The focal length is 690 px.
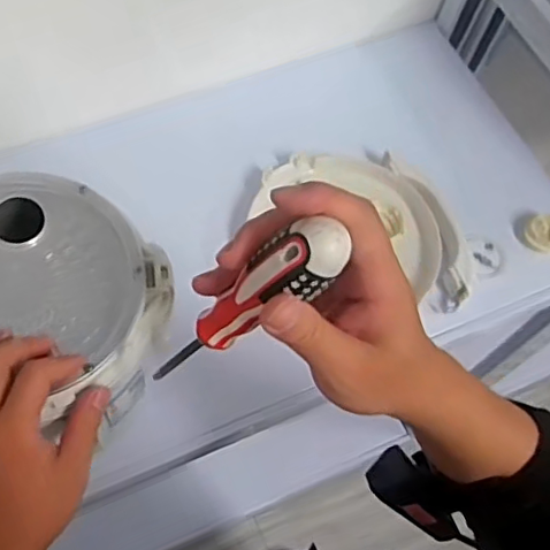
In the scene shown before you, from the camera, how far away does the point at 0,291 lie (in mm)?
512

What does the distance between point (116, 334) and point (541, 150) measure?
1.452 m

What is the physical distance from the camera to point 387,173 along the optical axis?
2.658 ft

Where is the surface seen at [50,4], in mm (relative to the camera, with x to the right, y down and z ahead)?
(-252, -303, 760)

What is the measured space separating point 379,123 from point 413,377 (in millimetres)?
602

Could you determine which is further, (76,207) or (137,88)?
(137,88)

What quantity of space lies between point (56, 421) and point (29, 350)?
60 millimetres

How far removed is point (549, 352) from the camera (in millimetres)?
2096

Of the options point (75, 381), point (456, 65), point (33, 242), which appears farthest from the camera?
point (456, 65)

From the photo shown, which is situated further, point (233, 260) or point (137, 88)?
point (137, 88)

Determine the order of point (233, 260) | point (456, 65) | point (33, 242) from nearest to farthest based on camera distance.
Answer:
1. point (233, 260)
2. point (33, 242)
3. point (456, 65)

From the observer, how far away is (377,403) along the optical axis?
37.1 centimetres

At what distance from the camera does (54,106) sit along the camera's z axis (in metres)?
0.796

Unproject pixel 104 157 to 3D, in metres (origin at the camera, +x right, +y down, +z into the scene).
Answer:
(-0.206, -0.142, 0.818)

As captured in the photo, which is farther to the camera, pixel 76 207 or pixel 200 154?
pixel 200 154

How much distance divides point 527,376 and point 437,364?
189.9 cm

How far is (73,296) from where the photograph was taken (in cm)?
51.6

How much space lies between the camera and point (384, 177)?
809mm

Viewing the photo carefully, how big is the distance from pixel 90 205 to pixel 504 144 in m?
0.599

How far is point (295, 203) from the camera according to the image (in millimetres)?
328

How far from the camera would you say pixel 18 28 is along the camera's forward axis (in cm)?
75.7

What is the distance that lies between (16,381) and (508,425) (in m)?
0.310

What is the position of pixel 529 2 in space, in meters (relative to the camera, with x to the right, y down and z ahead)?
(0.314, -0.337, 0.891)
